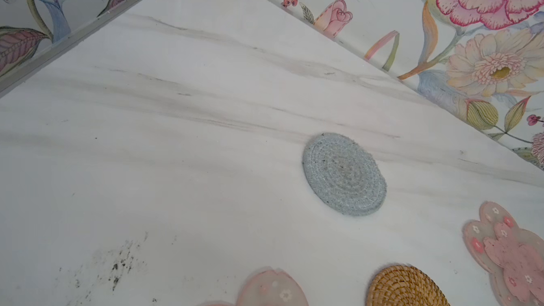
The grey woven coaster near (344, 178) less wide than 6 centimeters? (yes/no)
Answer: No
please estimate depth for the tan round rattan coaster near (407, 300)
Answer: 27.5 centimeters
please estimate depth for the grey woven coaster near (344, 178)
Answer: 32.9 centimeters
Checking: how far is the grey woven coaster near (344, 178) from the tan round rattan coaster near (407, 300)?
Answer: 13.6 centimeters
